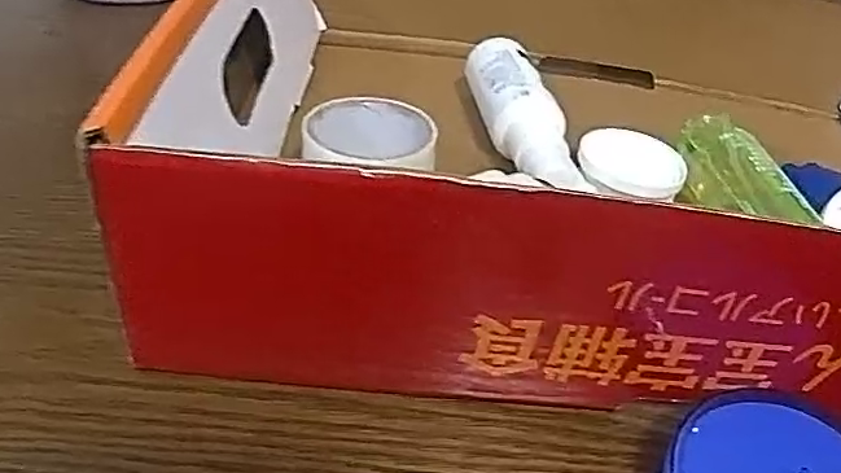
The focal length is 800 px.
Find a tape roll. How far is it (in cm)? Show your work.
Position in the image: (368, 131)
Edges: (301, 128), (436, 136)
Size in the image = sqrt((436 - 301)^2 + (136 - 128)^2) = 135 px
Physical size: about 4.5 cm
Depth = focal length * physical size / size in the image = 800 * 4.5 / 135 = 26.7 cm
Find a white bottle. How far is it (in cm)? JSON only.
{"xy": [517, 105], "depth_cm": 28.1}
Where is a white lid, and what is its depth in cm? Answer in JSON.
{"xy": [630, 163], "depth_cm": 27.6}
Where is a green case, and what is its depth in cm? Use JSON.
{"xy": [744, 170], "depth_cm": 25.4}
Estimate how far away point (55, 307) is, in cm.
22.2
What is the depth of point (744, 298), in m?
0.175
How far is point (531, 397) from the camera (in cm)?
20.5
